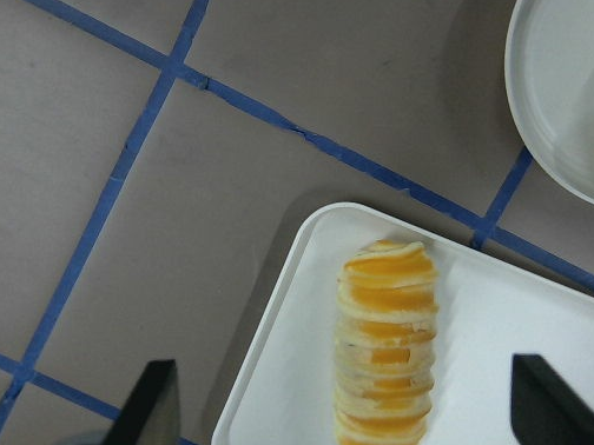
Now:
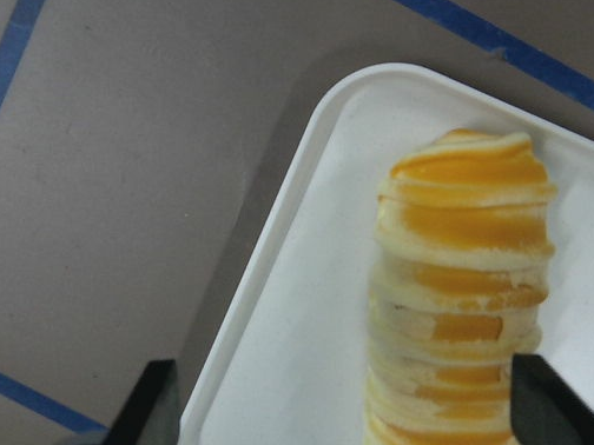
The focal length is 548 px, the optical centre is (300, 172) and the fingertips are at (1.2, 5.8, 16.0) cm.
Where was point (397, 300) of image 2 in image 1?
[349, 341]
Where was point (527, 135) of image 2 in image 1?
[421, 243]
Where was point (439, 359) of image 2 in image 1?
[375, 375]
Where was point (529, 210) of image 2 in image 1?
[422, 287]
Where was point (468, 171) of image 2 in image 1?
[386, 267]
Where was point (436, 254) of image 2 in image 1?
[370, 315]
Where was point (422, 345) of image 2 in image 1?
[365, 367]
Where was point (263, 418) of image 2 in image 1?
[270, 418]
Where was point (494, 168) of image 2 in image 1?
[401, 265]
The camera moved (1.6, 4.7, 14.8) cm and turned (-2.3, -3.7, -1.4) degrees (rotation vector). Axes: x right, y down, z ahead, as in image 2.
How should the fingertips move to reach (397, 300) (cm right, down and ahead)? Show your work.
Match in image 1: (349, 341)
Lens distortion: small, but the parallax is too slight for a reliable depth
Estimated depth ≈ 19.9 cm
Right of the camera = (x - centre x) · depth / focal length = (397 - 300) · 19.9 / 548 = 3.5 cm
Down from the camera = (y - centre y) · depth / focal length = (300 - 172) · 19.9 / 548 = 4.6 cm
From the fingertips = (right, down, depth) - fingertips = (3.5, 4.6, 19.9) - (1.2, 5.8, 16.0) = (2.3, -1.2, 3.9) cm
Would the fingertips close on that exact spot? no
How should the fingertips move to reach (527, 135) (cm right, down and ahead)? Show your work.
Match in image 1: (421, 243)
Lens distortion: small
Without the rotation = (421, 243) rotated by (2.3, 3.7, 1.4) degrees = (457, 225)
Shift in y = 225 - 135 = 90 px
Pixels from centre = 225 - 172 = 53 px
Depth = (focal length · move down - pixels from centre · move ahead) / shift = (548 · 4.7 - 53 · 14.8) / 90 = (2575.6 - 784.4) / 90 = 1791.2 / 90 = 19.9 cm
Right of the camera = (x - centre x) · depth / focal length = (527 - 300) · 19.9 / 548 = 8.2 cm
Down from the camera = (y - centre y) · depth / focal length = (135 - 172) · 19.9 / 548 = -1.3 cm
From the fingertips = (right, down, depth) - fingertips = (8.2, -1.3, 19.9) - (1.2, 5.8, 16.0) = (7.0, -7.1, 3.9) cm
Would the fingertips close on that exact spot? no
